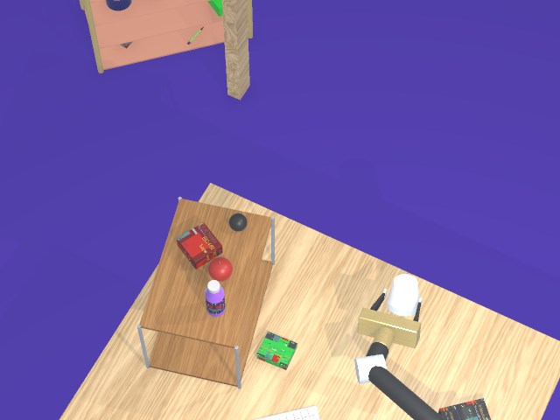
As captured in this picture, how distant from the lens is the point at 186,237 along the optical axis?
3324 mm

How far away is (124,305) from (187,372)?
1.063 m

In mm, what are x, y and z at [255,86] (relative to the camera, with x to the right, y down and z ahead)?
(-94, -465, 4923)

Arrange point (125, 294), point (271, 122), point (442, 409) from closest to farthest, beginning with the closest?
point (442, 409), point (125, 294), point (271, 122)

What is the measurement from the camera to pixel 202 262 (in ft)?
10.871

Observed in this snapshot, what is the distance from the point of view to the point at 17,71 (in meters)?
4.958

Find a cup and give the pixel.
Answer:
[403, 296]

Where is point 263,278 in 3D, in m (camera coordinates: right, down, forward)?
(-0.044, 0.188, 3.588)

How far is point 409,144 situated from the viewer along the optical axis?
4.793 m

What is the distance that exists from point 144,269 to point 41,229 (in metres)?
0.403

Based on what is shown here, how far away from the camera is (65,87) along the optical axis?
4.920m

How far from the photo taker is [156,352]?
11.418ft

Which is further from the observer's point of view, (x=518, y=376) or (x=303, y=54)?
(x=303, y=54)

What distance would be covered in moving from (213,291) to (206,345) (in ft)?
1.228

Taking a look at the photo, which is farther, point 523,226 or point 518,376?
point 523,226

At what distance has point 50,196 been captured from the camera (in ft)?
15.372

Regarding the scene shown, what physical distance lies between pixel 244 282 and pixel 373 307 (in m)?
0.329

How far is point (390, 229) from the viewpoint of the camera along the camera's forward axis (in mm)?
4617

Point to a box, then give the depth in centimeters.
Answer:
[276, 350], 346.4 centimeters
